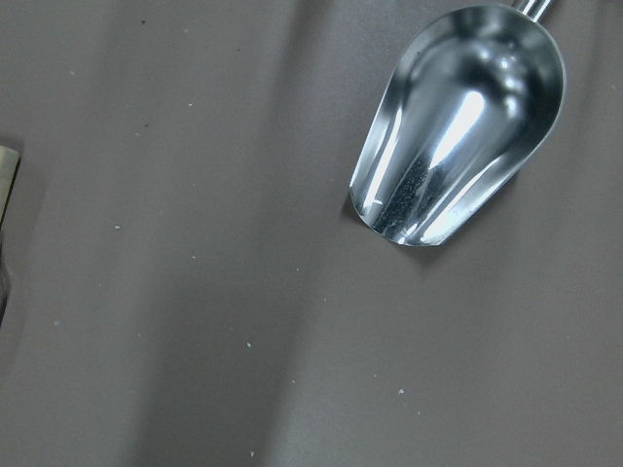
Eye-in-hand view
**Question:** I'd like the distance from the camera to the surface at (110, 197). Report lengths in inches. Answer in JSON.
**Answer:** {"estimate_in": 12.0}

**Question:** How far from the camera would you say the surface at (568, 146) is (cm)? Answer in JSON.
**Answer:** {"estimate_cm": 29.7}

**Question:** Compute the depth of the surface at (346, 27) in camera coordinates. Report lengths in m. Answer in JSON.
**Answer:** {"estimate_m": 0.307}

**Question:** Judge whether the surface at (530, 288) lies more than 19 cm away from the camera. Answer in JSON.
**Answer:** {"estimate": true}

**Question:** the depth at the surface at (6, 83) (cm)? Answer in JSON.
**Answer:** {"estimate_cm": 31.1}

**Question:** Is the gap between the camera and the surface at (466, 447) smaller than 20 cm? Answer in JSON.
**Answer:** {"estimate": false}

